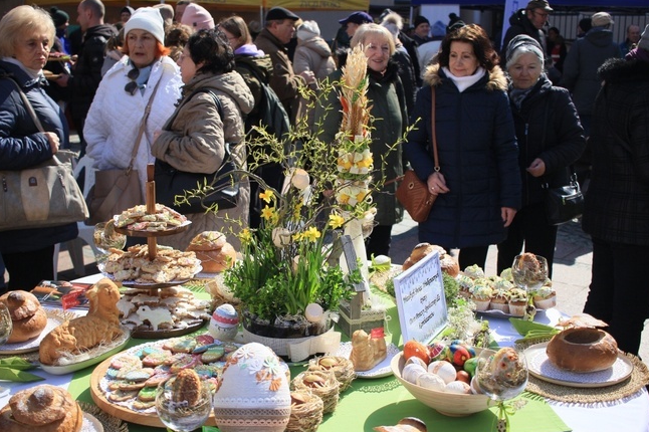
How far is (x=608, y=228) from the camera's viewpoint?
353 cm

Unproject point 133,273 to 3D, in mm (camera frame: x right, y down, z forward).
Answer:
(-612, 185, 2394)

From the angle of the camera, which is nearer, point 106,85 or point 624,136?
point 624,136

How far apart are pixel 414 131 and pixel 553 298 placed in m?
1.62

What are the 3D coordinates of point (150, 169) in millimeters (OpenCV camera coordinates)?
(-552, -148, 2374)

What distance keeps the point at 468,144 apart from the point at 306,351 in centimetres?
201

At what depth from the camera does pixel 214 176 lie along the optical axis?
3849 millimetres

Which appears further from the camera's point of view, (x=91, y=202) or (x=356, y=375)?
(x=91, y=202)

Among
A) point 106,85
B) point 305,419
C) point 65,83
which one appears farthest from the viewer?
point 65,83

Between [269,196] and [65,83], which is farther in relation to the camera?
[65,83]

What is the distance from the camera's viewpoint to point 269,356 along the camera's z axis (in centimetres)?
174

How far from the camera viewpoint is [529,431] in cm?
188

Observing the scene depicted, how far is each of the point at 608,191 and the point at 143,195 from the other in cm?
242

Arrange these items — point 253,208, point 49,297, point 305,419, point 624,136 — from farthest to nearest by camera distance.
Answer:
point 253,208 → point 624,136 → point 49,297 → point 305,419

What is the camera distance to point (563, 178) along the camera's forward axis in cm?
431

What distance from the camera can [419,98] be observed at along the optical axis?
13.2 feet

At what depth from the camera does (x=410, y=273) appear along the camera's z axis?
7.57 ft

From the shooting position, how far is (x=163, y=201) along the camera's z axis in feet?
12.5

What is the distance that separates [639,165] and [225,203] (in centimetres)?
202

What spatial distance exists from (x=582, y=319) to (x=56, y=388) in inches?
63.5

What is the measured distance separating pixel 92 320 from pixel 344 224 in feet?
2.68

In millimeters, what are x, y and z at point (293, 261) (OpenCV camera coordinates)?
(-91, 135, 2222)

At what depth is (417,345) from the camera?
6.75ft
